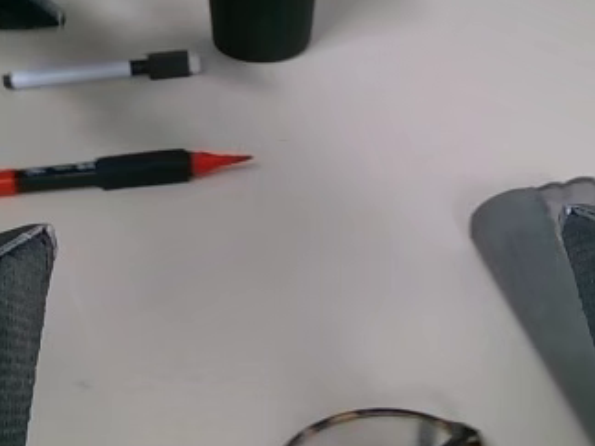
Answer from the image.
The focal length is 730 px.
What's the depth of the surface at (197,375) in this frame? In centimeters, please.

25.3

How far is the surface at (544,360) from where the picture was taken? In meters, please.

0.262

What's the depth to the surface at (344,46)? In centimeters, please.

43.7

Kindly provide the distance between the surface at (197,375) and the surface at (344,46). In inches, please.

9.9

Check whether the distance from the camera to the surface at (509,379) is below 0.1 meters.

no

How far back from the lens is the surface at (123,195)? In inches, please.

12.8

